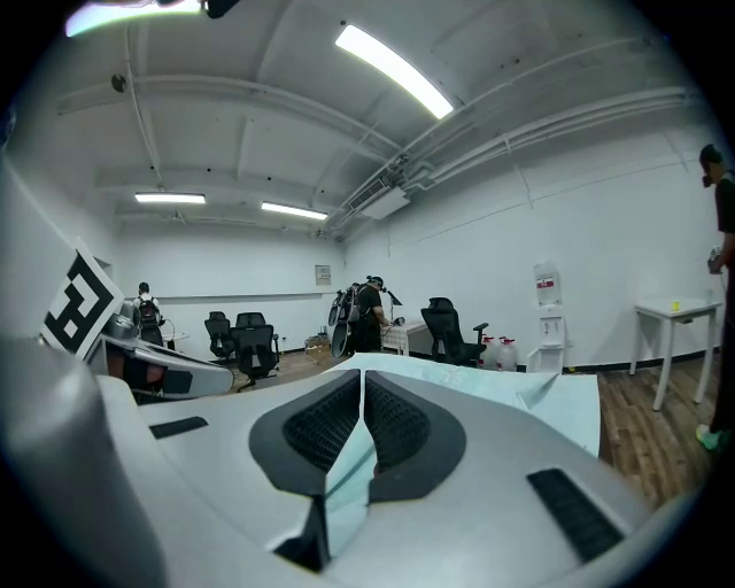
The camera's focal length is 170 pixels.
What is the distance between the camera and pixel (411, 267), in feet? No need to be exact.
10 ft
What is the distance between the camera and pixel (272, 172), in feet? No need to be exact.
8 ft
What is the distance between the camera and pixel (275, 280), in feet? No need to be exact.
12 ft
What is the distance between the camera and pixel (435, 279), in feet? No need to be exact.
9 ft
